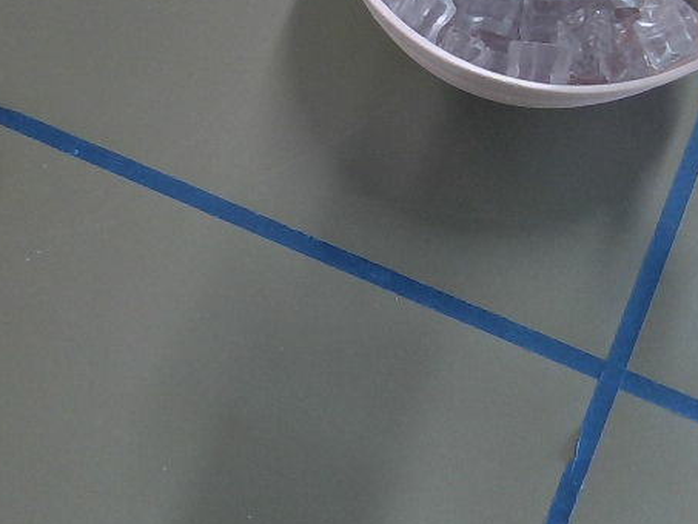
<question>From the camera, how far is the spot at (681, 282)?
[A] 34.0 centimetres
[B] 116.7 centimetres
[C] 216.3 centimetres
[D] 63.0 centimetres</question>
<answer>A</answer>
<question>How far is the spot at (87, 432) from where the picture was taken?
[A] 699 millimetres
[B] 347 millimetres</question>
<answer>B</answer>
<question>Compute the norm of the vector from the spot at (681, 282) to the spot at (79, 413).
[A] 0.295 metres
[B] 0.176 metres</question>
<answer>A</answer>
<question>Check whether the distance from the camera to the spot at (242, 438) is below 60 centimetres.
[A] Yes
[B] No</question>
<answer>A</answer>
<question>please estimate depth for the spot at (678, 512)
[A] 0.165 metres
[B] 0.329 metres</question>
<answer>B</answer>
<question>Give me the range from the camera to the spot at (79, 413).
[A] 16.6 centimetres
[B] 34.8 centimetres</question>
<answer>B</answer>
